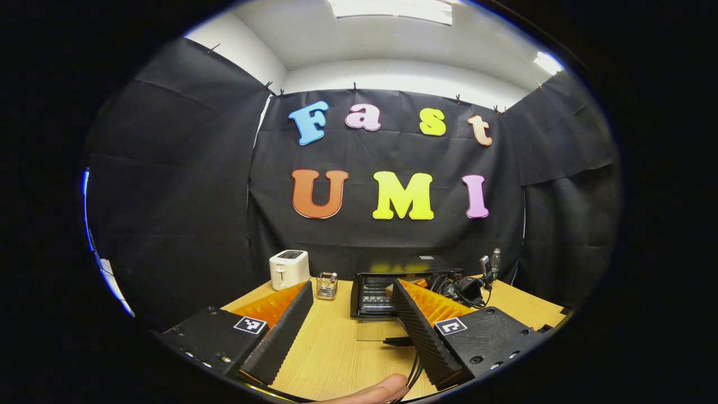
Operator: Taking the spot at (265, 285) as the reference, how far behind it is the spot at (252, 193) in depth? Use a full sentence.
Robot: How much farther the spot at (252, 193) is than the spot at (265, 285) from the camera: 26.7 cm.
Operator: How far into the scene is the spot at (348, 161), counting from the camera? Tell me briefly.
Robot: The spot at (348, 161) sits 92.2 cm from the camera.
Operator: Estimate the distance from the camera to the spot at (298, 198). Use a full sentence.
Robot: Along the camera's viewing axis, the spot at (298, 198) is 89.0 cm out.
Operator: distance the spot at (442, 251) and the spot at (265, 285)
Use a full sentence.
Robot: Measured point to point, the spot at (442, 251) and the spot at (265, 285) are 85.3 cm apart.
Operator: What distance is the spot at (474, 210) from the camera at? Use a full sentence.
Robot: The distance from the camera to the spot at (474, 210) is 83.6 cm.
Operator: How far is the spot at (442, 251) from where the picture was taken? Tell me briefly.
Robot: The spot at (442, 251) is at a depth of 82.4 cm.
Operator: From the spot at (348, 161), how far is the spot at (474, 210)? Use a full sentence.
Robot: The real-world distance between the spot at (348, 161) and the spot at (474, 210) is approximately 75.8 cm.
